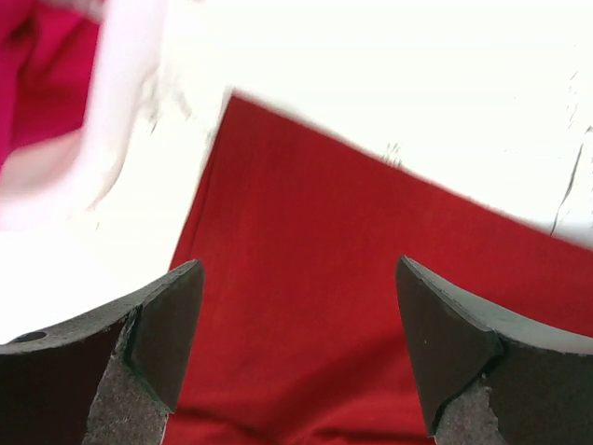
which nearer the spot at x=460, y=363 vs the spot at x=269, y=418:
the spot at x=460, y=363
the spot at x=460, y=363 → the spot at x=530, y=257 length:
0.245 m
the spot at x=530, y=257/the spot at x=139, y=175 farther from lens:
the spot at x=530, y=257
viewer distance to the spot at x=27, y=229:
0.117 m
distant one of the spot at x=106, y=410, the spot at x=181, y=194:
the spot at x=181, y=194
distance the spot at x=139, y=175 to the spot at x=269, y=418:
0.195 m
